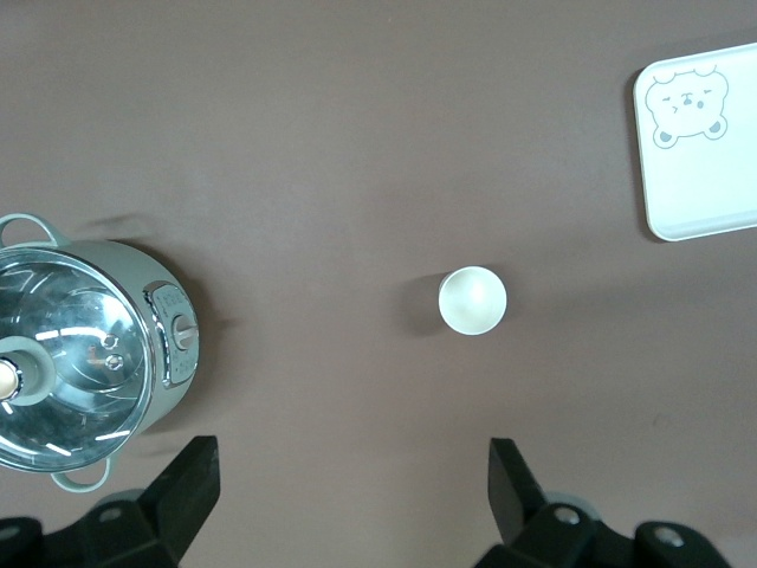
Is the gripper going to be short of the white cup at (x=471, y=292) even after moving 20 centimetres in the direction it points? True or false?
True.
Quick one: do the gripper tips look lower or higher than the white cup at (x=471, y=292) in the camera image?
Lower.
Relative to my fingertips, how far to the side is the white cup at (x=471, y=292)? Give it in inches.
Right 4.4 inches.
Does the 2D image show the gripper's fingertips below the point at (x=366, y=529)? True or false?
False.
